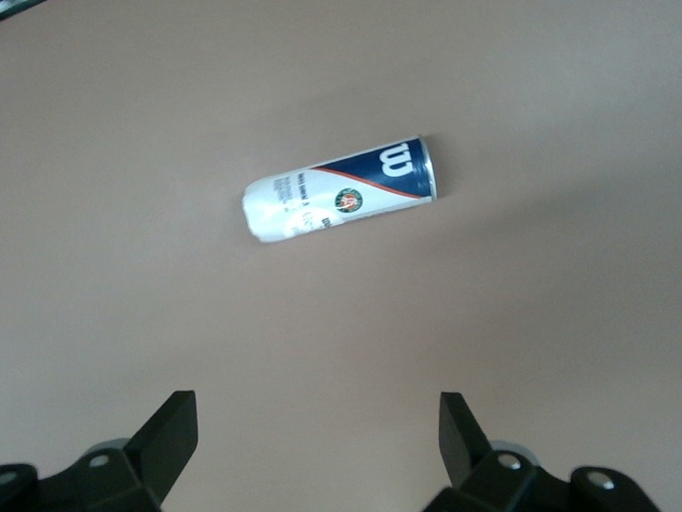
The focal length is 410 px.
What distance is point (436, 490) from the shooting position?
0.584 metres

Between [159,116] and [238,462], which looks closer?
[159,116]

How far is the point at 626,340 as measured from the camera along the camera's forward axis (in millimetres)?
518

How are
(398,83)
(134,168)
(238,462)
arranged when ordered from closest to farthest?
(398,83), (134,168), (238,462)

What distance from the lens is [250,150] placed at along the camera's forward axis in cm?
51.1

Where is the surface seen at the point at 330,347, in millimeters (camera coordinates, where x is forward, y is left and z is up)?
(553, 18, -116)

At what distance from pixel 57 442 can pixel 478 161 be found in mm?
725

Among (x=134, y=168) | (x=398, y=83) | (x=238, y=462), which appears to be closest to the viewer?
(x=398, y=83)

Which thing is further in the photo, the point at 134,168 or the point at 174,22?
the point at 134,168

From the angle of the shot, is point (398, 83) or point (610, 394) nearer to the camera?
point (398, 83)

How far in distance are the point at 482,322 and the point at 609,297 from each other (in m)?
0.157

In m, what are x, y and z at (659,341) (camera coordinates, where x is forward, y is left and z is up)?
(0.515, -0.396, -0.102)

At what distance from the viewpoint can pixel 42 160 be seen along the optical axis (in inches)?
21.02

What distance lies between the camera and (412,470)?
1.904 ft

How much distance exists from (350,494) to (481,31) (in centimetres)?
63.0

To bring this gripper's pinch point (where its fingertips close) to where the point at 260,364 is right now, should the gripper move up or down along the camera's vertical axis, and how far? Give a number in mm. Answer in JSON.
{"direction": "down", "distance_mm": 80}

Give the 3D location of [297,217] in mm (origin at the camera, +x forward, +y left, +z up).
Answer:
(452, 51, 47)

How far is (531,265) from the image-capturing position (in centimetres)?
51.0

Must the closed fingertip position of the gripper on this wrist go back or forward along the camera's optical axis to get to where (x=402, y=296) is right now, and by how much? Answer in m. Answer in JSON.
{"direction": "forward", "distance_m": 0.367}

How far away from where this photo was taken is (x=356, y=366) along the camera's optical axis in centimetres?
55.6

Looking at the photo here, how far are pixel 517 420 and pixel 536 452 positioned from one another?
0.056 metres

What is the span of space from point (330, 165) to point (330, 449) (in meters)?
0.395

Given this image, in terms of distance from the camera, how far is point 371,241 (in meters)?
0.521

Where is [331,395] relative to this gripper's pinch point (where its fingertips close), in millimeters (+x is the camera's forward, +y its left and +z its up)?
(403, 7, -123)

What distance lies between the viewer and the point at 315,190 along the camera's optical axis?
0.443 meters

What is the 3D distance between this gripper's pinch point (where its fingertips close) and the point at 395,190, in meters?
0.310

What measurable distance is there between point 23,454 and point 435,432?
2.045ft
